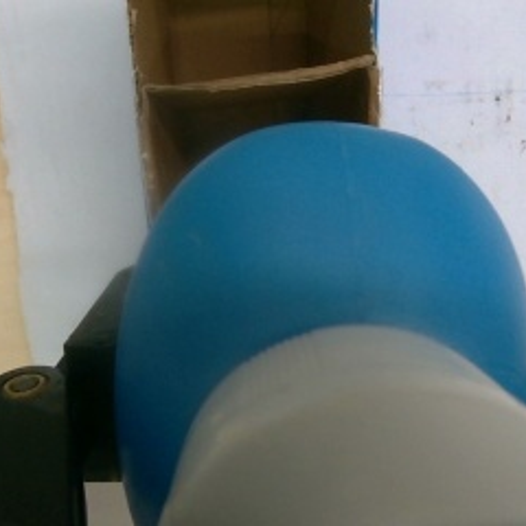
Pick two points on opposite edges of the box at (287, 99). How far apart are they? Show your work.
Actual size ≈ 10.0 cm
Opposite edges: (139, 109), (378, 94)
Size in pixels = √((378 − 139)² + (109 − 94)²) = 239 px
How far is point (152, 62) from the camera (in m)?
0.24
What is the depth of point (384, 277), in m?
0.08
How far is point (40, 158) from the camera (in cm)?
36.8
